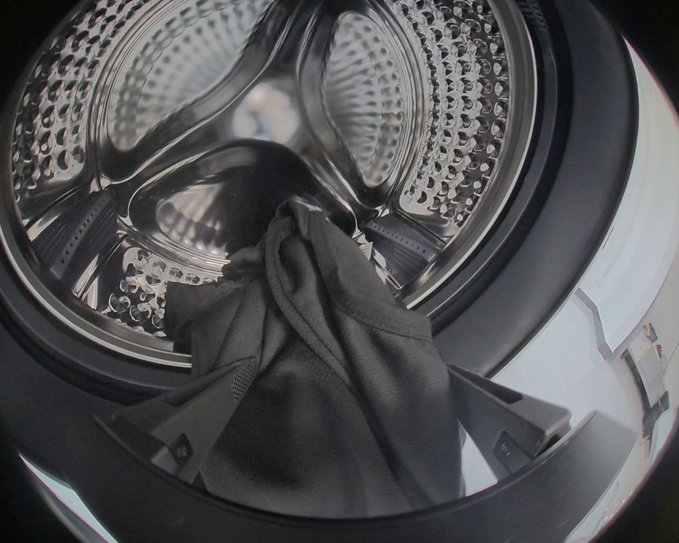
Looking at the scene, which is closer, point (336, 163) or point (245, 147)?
point (245, 147)

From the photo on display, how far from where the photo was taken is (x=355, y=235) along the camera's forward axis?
0.344m

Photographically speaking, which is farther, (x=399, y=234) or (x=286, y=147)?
(x=399, y=234)

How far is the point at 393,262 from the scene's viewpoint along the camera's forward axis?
275mm

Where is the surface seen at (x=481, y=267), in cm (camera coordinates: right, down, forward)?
(10.4, -0.2, 11.3)

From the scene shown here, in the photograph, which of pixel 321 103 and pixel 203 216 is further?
pixel 203 216

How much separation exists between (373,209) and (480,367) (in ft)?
0.995

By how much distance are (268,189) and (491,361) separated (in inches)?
11.93

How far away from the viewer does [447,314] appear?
12.1 cm

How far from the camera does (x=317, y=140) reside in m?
0.214

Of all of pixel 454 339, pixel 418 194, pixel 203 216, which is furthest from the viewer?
pixel 418 194

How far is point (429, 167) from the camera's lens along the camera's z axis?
0.265 metres

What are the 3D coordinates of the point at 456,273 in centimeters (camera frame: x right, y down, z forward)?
(9.1, 0.2, 12.9)

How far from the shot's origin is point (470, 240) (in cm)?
12.5

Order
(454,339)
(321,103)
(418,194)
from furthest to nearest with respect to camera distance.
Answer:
(418,194)
(321,103)
(454,339)

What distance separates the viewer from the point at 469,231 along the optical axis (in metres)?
0.131

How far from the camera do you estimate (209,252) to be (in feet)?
0.862

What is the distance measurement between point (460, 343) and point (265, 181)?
0.282m

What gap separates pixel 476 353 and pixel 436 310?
0.138 ft

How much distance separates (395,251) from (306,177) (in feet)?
0.557

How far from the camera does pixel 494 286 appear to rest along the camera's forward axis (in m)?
0.104

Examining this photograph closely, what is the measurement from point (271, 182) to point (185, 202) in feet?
0.421

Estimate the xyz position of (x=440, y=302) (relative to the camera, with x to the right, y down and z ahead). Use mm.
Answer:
(75, 24, 126)
